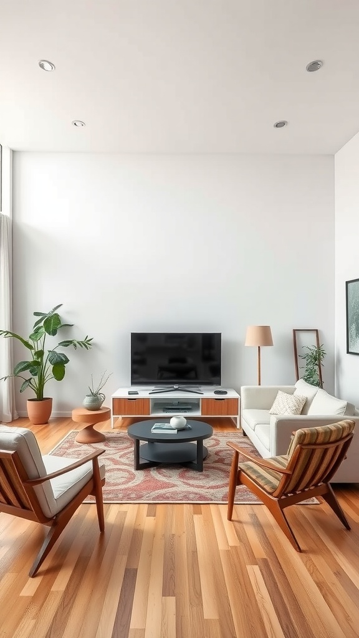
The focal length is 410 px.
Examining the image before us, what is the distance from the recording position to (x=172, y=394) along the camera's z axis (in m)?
5.41

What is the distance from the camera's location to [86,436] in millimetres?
4680

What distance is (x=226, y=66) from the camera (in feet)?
12.3

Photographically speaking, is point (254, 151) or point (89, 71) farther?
point (254, 151)

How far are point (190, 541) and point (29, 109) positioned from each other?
4646 mm

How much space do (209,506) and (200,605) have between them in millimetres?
1130

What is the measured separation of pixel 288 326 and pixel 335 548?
3.63m

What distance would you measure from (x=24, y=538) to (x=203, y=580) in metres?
1.23

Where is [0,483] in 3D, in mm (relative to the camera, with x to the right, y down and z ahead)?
(-1000, 917, 2270)

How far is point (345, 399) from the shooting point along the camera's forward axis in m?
5.39

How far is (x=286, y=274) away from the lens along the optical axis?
5.86 metres

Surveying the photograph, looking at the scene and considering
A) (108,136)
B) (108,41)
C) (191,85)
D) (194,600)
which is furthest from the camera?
(108,136)

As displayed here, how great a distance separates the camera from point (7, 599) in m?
2.04

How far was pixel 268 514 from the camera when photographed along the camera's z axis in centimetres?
298

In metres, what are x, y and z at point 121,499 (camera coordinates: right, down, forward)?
(-0.46, 1.43, 3.22)

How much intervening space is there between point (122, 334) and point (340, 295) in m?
3.12

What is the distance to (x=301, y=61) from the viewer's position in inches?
145

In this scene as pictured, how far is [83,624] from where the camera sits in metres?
1.88

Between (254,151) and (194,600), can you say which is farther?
(254,151)

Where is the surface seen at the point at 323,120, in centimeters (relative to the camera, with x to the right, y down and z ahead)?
(170, -233, 478)

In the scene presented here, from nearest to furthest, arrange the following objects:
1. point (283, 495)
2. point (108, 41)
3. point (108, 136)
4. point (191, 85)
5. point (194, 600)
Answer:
point (194, 600), point (283, 495), point (108, 41), point (191, 85), point (108, 136)

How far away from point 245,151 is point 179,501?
465 cm

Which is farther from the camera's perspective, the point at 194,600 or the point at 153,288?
the point at 153,288
